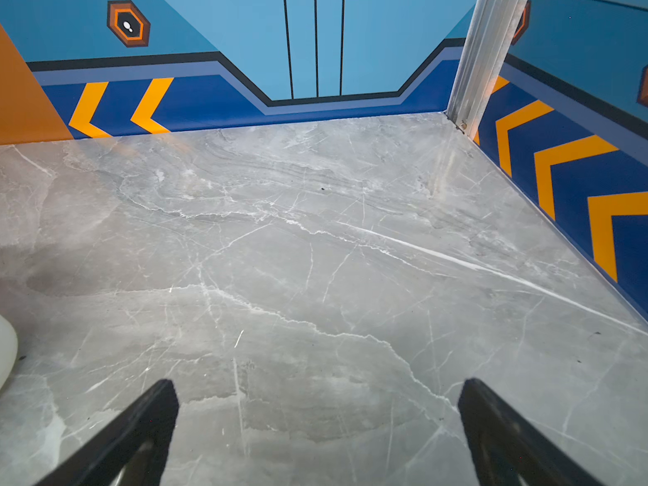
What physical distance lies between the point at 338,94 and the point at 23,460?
0.440 metres

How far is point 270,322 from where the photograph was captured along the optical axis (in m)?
0.197

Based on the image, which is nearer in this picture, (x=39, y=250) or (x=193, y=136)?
(x=39, y=250)

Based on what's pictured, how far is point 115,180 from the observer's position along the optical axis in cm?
30.6

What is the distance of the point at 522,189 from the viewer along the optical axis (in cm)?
35.0

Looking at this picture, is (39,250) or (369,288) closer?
(369,288)

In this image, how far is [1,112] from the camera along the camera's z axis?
356 mm

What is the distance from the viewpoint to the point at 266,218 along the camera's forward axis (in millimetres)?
262

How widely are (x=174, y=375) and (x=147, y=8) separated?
375 mm

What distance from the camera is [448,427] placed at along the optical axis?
0.157 meters

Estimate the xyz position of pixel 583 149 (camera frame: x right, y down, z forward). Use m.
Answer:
(0.262, -0.089, 0.278)

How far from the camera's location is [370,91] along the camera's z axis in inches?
16.09

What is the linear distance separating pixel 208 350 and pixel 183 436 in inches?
1.75

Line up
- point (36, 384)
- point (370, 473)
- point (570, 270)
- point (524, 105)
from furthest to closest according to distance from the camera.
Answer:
point (524, 105) > point (570, 270) > point (36, 384) > point (370, 473)

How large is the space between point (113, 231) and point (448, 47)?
1.522ft

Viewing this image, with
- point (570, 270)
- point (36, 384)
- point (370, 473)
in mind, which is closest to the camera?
point (370, 473)

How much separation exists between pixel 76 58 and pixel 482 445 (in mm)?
505

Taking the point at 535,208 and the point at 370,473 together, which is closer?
the point at 370,473

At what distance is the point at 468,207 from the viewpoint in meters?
0.273

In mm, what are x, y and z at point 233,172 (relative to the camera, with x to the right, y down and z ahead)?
(-101, -74, 310)

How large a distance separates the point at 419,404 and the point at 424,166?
23.9 centimetres

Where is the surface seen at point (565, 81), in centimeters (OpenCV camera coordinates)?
(25.3, -16.0, 28.7)

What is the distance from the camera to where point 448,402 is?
16.5cm
